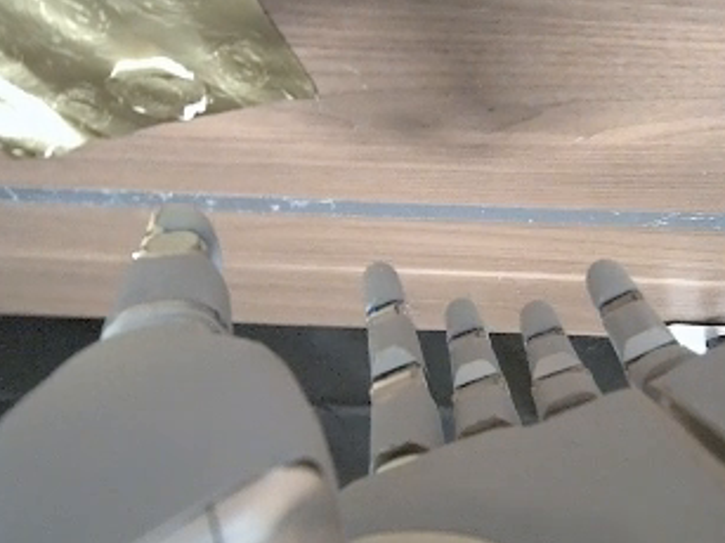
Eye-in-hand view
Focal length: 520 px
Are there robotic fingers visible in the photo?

Yes, there are robotic fingers visible in the photo.

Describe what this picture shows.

A grey robotic hand reaches toward a brown wood-grain surface with a narrow strip across it and a shiny gold-coloured item at the upper left.

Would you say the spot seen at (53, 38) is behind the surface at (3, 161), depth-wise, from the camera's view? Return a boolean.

false

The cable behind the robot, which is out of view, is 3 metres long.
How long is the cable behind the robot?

3 metres

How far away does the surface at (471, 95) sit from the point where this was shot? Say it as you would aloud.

two hundred five millimetres

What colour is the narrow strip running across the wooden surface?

The strip is grey.

